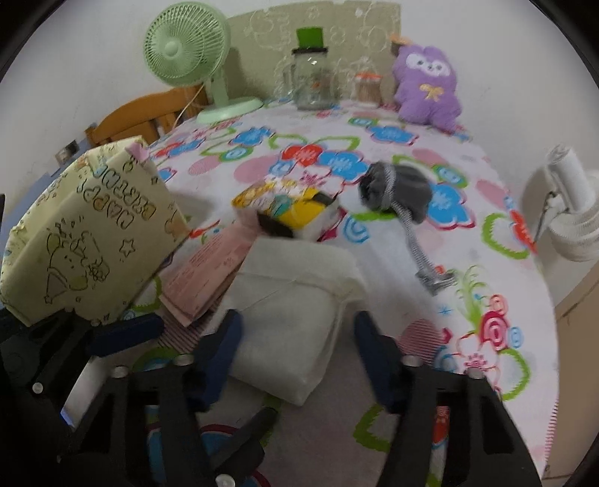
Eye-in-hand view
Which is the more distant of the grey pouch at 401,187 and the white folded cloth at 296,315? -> The grey pouch.
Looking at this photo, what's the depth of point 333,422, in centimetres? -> 9.3 cm.
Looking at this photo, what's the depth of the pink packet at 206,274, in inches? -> 5.9 in.
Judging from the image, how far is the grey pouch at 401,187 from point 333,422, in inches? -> 6.3 in.
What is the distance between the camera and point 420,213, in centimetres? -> 16.1 cm.
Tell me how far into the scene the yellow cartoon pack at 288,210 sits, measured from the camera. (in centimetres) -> 15.6 cm.
